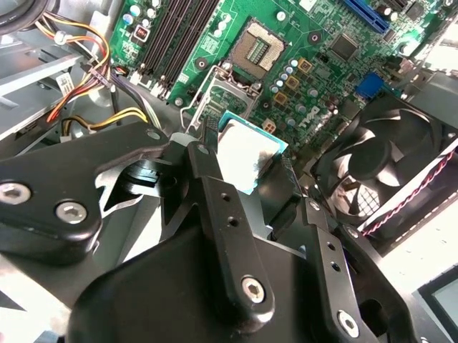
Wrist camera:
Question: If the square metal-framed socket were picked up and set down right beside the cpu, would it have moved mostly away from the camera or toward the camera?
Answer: Toward the camera

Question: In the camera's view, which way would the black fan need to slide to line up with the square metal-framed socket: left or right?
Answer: Left

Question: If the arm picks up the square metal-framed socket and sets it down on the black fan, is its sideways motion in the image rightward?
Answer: Yes

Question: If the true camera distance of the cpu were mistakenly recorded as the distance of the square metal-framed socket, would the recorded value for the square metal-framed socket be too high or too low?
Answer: Too low

